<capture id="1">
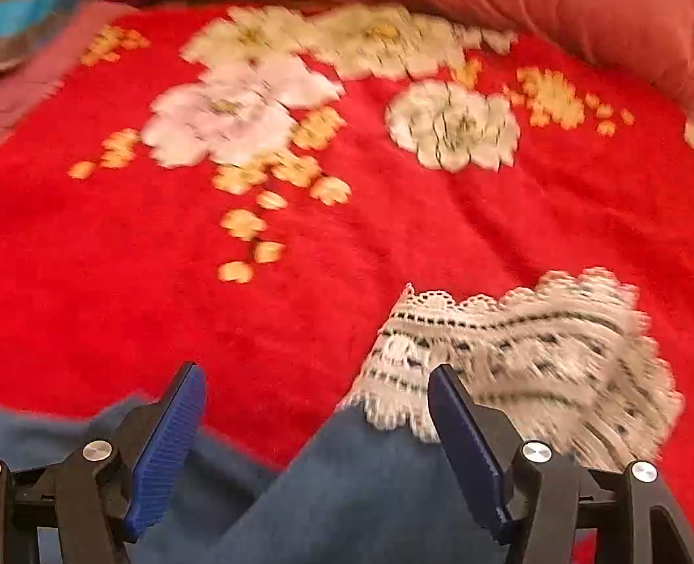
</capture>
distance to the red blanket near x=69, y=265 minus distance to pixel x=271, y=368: 35 millimetres
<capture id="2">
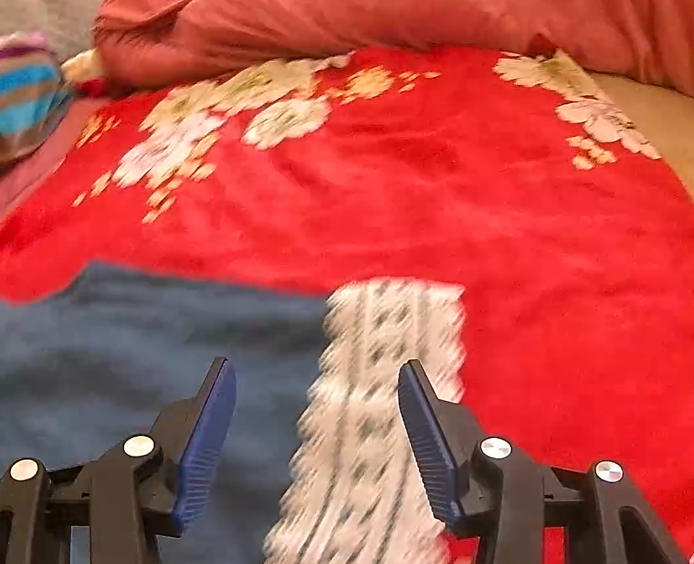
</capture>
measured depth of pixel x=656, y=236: 217 millimetres
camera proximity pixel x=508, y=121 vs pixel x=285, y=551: pixel x=285, y=551
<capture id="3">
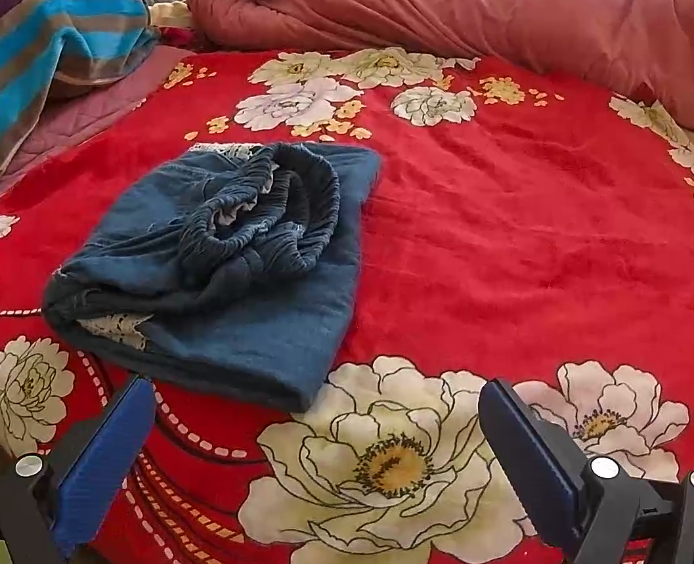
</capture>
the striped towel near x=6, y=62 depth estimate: 376 millimetres
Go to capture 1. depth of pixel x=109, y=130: 291 millimetres
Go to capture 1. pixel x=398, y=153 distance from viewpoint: 260 millimetres
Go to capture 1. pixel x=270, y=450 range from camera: 153 millimetres
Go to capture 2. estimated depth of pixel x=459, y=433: 86 millimetres
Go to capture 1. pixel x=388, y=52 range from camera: 340 millimetres
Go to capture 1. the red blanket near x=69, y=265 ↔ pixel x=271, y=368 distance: 152 millimetres
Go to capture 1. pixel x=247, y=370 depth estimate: 174 millimetres
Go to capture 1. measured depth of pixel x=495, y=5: 348 millimetres
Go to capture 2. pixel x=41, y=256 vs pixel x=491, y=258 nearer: pixel x=491, y=258
